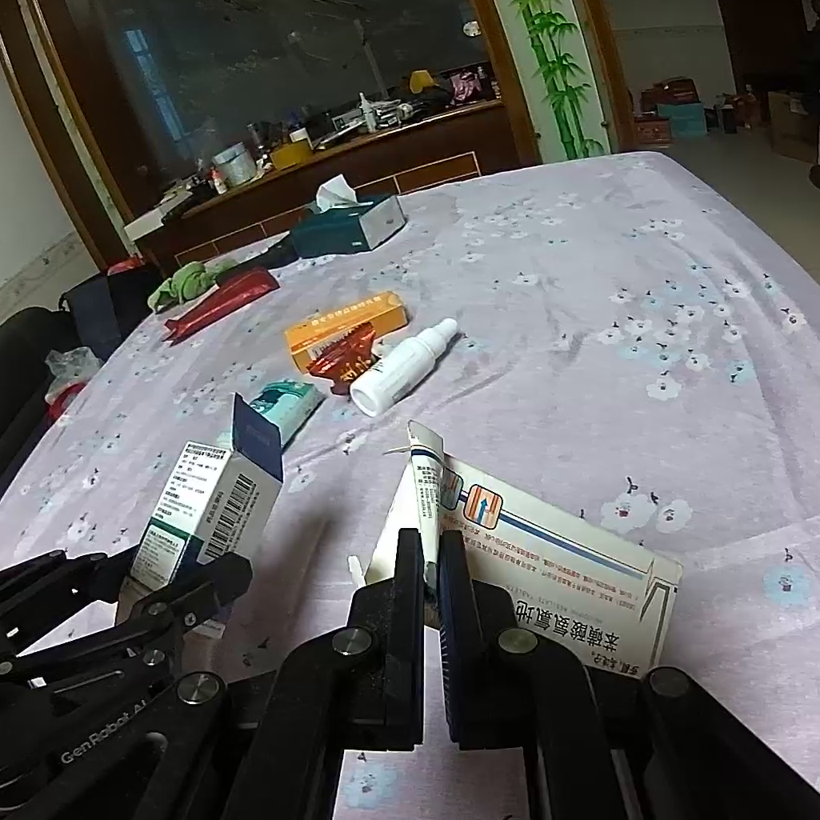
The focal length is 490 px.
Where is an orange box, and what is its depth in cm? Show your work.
Pixel: (307, 338)
Edges: (290, 352), (401, 302)
Size in the image = √((401 − 290)² + (352 − 302)²) = 122 px
True size ≈ 10.4 cm
Distance = focal length × true size ÷ size in the image = 490 × 10.4 ÷ 122 = 41.8 cm
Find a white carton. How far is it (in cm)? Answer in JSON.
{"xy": [218, 497], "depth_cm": 17.9}
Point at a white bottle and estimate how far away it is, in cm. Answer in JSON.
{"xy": [410, 363], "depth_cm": 33.6}
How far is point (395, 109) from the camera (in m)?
1.01
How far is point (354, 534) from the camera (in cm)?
26.1
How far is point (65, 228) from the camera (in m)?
1.45
